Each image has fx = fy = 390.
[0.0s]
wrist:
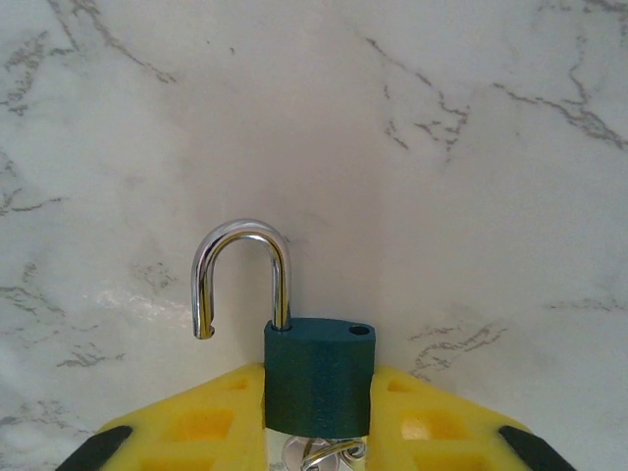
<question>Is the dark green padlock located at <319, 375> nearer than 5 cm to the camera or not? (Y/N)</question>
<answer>N</answer>
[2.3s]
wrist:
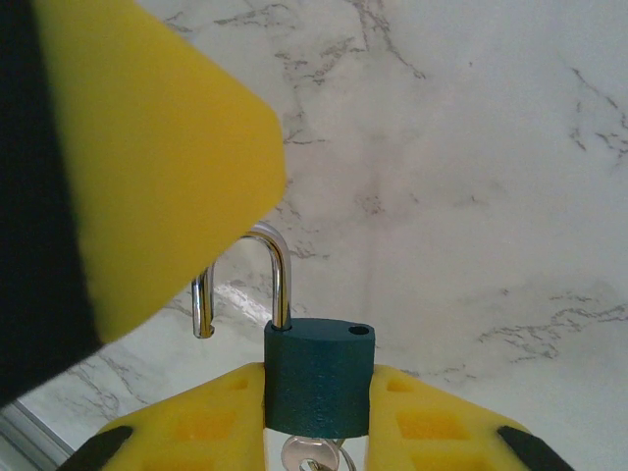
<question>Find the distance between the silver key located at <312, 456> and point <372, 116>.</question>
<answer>10.1 cm</answer>
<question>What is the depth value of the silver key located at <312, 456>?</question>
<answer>9.1 cm</answer>
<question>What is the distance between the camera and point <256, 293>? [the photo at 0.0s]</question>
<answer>9.1 cm</answer>
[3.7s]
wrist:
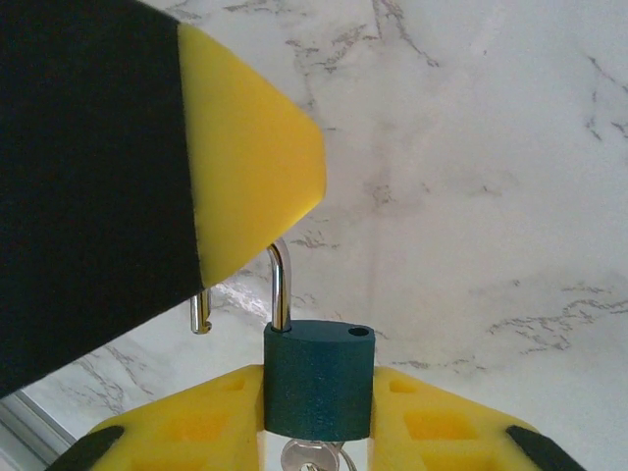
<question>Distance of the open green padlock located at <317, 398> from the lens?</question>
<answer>8.1 cm</answer>
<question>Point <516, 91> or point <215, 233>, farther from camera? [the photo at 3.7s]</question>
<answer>point <516, 91></answer>
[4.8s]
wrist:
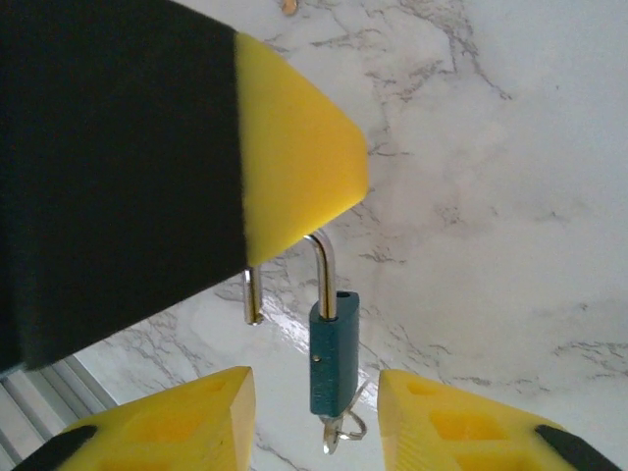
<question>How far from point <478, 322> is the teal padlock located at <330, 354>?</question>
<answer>7.4 cm</answer>
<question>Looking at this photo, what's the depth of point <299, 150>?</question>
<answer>6.4 cm</answer>
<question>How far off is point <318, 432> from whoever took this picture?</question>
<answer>15.4 cm</answer>
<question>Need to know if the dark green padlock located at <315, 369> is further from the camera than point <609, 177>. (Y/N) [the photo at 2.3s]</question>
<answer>N</answer>
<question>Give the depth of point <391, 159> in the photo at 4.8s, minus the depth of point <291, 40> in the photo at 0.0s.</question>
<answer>6.6 cm</answer>
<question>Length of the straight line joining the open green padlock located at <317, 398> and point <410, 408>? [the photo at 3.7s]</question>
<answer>2.0 cm</answer>
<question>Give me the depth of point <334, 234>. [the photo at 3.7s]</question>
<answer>13.5 cm</answer>
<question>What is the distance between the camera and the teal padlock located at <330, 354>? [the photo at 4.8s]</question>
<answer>8.1 cm</answer>
